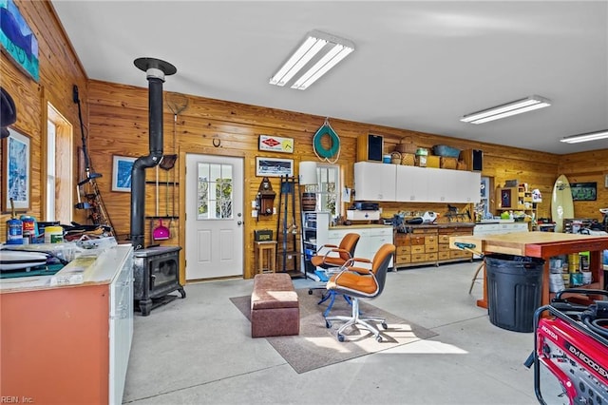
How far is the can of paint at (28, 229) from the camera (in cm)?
207.0
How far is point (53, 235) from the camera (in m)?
2.234
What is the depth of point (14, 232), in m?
1.884
